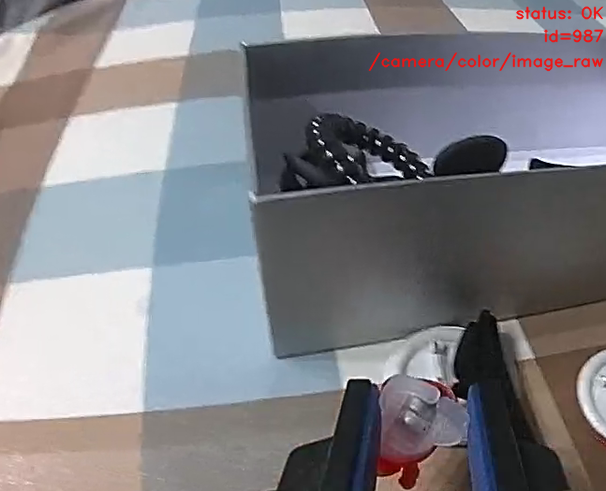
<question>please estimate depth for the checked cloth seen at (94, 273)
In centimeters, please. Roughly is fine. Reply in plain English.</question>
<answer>It's about 22 centimeters away.</answer>
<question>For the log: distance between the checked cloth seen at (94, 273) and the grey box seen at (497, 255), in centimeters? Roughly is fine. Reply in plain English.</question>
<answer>roughly 15 centimeters</answer>
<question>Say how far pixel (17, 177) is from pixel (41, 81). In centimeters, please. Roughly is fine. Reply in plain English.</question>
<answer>11 centimeters</answer>
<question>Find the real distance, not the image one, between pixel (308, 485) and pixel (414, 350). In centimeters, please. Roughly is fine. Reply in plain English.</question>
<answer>Somewhere around 10 centimeters.</answer>
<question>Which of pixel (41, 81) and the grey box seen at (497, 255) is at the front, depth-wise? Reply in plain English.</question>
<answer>The grey box seen at (497, 255) is nearer.</answer>
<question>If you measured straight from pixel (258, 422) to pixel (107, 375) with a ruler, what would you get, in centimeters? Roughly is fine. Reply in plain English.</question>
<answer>Best guess: 6 centimeters.</answer>
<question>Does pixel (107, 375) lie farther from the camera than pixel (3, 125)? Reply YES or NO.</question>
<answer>NO</answer>
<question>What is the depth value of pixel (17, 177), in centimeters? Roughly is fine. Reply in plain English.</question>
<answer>Depth: 27 centimeters.</answer>
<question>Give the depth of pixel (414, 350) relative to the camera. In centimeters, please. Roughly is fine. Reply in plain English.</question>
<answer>I'd say 18 centimeters.</answer>
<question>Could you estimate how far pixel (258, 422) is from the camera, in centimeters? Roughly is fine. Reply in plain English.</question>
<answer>17 centimeters from the camera.</answer>
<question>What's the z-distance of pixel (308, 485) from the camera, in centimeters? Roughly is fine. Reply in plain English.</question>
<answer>9 centimeters, roughly.</answer>
